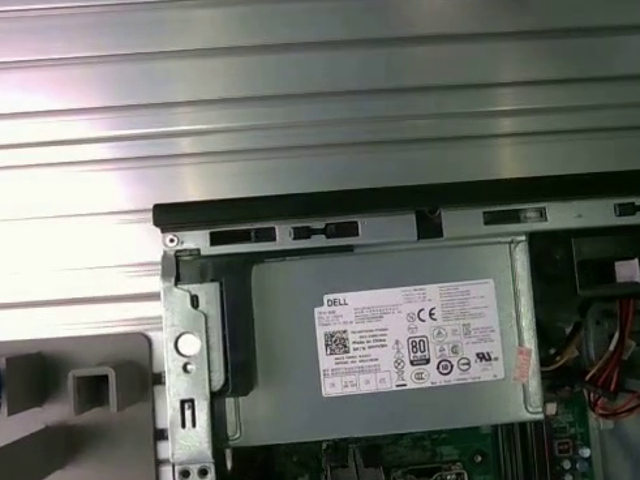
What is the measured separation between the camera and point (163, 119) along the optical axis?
0.388m

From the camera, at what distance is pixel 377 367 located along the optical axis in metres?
0.213

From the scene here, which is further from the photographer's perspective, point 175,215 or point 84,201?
point 84,201

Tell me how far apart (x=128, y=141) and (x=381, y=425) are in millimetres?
285

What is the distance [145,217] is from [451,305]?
24.9 cm

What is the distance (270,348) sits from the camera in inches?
8.38

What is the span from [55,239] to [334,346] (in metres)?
0.261

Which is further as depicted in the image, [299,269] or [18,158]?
[18,158]

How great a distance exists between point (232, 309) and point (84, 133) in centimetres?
25.1

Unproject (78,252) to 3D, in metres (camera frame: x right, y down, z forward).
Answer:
(-0.176, 0.009, 0.375)

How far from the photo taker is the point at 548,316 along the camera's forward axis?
357 millimetres

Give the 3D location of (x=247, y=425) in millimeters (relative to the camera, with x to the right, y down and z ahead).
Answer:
(-30, 77, 209)

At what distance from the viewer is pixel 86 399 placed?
0.328 metres

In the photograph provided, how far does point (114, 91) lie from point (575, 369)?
384mm

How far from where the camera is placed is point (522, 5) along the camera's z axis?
0.403 meters

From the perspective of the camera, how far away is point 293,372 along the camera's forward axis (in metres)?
0.212

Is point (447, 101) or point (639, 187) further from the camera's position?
point (447, 101)

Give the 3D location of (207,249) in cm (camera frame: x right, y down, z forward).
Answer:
(-4.5, 0.4, 20.8)

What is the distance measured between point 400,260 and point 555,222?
0.215ft

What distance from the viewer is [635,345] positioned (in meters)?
0.356

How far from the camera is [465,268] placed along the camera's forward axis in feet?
0.716
